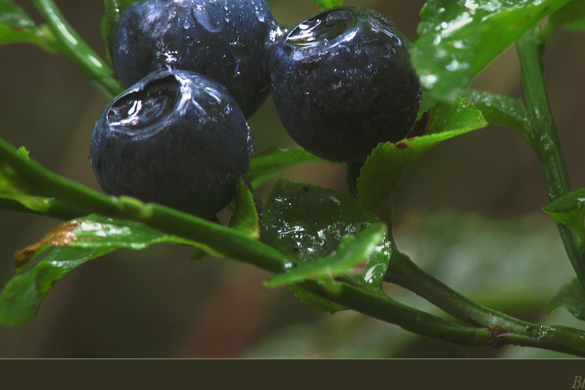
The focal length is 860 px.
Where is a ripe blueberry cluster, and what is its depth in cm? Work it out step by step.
Position in the image: (231, 78)
Endpoints: (97, 120), (409, 58)
Size in the image = √((409 - 97)² + (120 - 58)²) = 318 px
Physical size ≈ 1.5 cm
Depth = focal length · physical size / size in the image = 860 · 1.5 / 318 = 4.1 cm
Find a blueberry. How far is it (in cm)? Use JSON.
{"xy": [201, 35], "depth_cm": 4.3}
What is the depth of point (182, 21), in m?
0.043
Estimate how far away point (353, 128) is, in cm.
4.1
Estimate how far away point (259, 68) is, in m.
0.045
